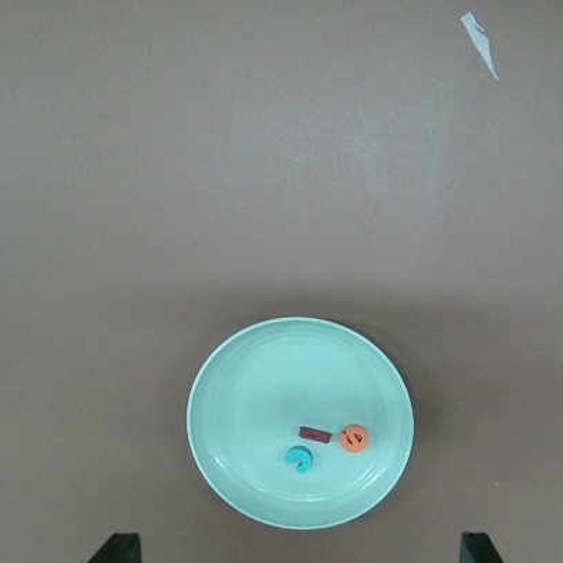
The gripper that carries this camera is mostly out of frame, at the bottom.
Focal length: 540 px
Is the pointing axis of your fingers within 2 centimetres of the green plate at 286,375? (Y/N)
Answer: N.
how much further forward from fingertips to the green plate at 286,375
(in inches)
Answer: 12.6 inches.
